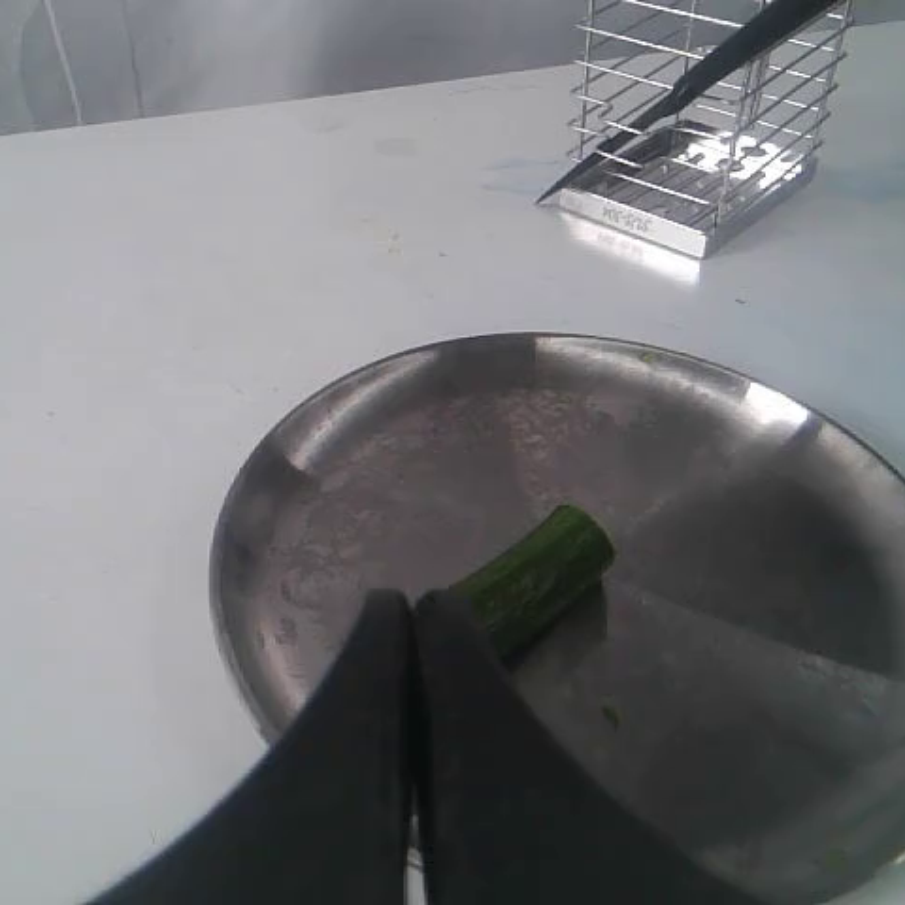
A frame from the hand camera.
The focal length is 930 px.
the vegetable located at [538, 577] horizontal side vs hand: right
the plate located at [741, 547] lateral displacement: right: 12.1 cm
